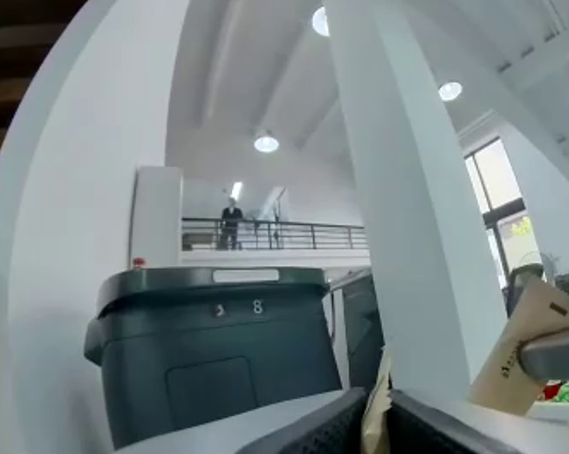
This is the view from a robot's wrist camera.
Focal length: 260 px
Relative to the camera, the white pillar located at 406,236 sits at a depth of 52.7 cm.
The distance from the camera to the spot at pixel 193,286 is 47.4 cm.
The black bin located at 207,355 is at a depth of 47.7 cm.
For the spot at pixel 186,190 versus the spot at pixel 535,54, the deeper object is the spot at pixel 186,190.
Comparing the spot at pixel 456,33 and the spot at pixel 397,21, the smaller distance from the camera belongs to the spot at pixel 397,21.
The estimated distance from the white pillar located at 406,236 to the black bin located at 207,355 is 48.0 cm.
